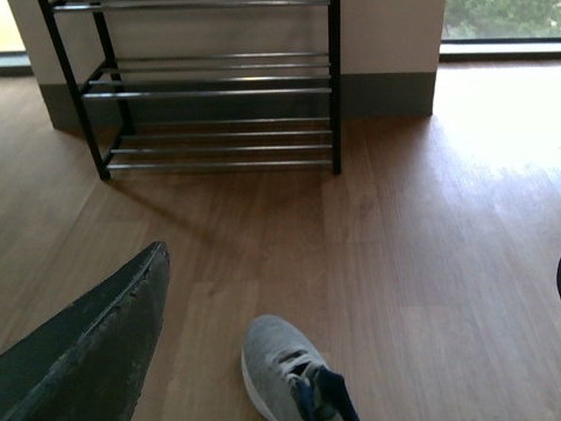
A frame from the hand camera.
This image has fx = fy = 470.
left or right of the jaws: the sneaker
left
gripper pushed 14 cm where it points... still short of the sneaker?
yes
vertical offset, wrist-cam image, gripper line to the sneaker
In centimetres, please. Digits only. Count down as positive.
+37.9
